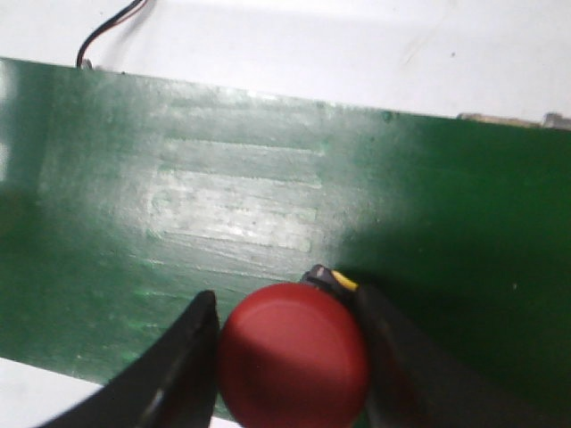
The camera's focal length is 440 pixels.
How far is point (179, 409) from where the picture was taken (inches)? Roughly is fine. -> 3 inches
Does point (122, 323) appear deeper in the image than point (342, 414)? (Y/N) -> Y
Okay, point (69, 320) versus point (343, 346): which one's closer to the camera? -> point (343, 346)
Tell me the distance from the camera to point (88, 329). Report lengths in inches. Roughly is fine. -> 8 inches
Depth to point (253, 168), please. Report lengths in inches. Roughly is fine. -> 8 inches
Taking depth into account, what's the distance between point (342, 414) and point (253, 168) (inches)? Roughly is fine. -> 5 inches
